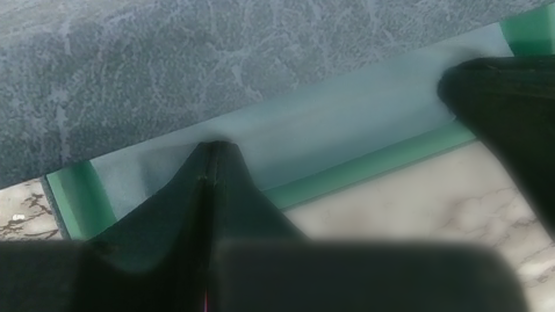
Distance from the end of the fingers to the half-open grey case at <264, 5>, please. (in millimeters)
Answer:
90 millimetres
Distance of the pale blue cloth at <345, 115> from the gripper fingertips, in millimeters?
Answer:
44 millimetres
